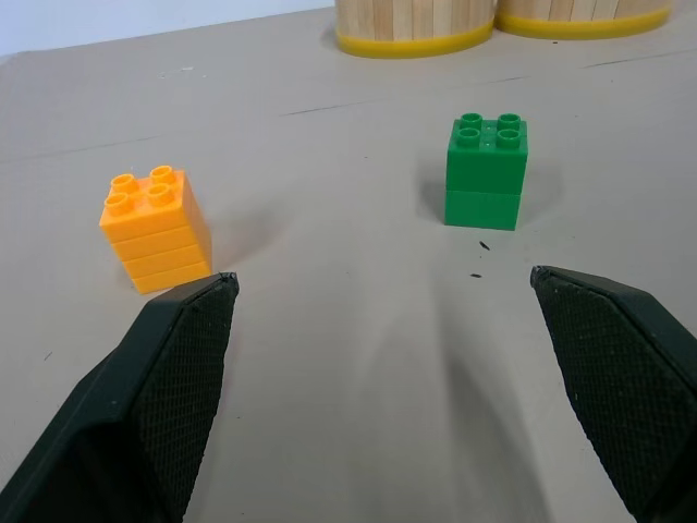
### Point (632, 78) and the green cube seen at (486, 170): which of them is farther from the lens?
Point (632, 78)

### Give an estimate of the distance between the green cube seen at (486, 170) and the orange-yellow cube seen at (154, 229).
13 cm

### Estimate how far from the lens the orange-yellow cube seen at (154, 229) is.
16 cm

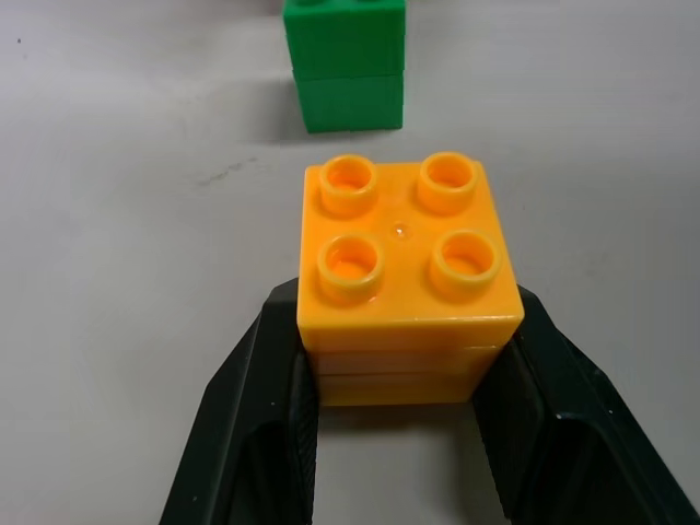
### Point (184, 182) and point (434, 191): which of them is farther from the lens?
Point (184, 182)

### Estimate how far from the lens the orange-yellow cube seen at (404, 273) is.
7 cm

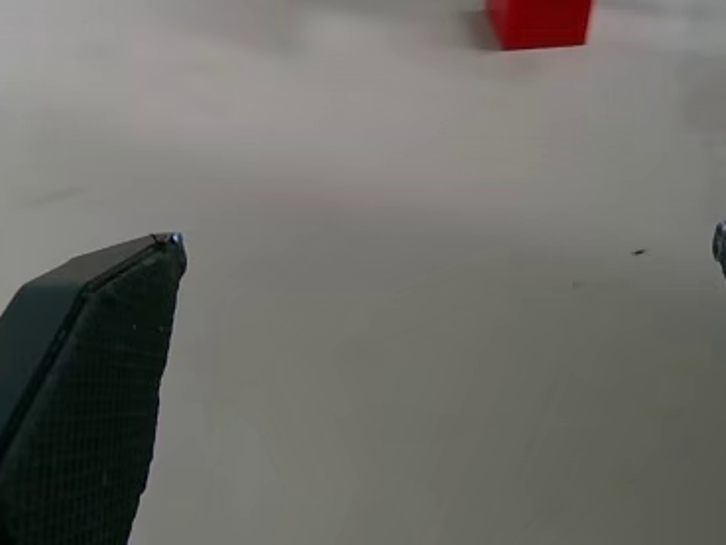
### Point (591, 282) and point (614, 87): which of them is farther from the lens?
Point (614, 87)

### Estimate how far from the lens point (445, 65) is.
27 cm

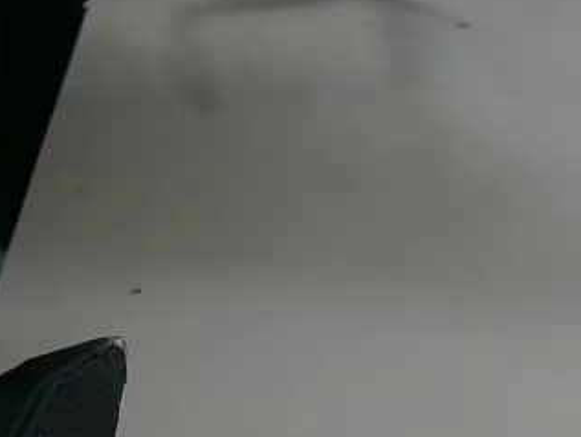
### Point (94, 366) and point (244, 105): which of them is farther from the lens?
Point (244, 105)

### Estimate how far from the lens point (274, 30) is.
31 cm

